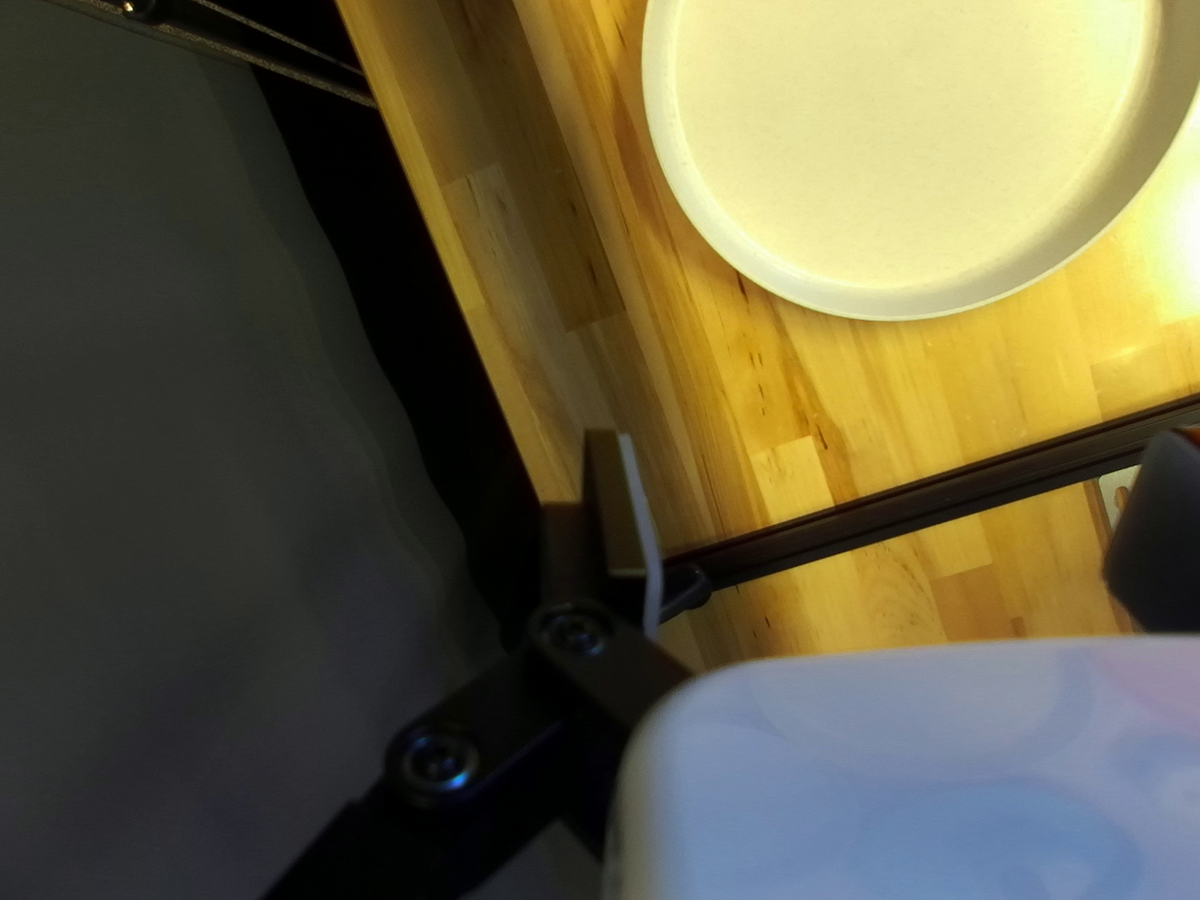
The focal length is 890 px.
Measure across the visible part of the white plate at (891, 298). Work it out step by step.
True size ≈ 22.6 cm
Edge pixels: (658, 160), (1161, 160)
Apparent size = 1161 - 658 = 503 px
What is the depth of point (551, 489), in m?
0.512
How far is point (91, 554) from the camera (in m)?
0.389
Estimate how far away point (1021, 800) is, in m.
0.066
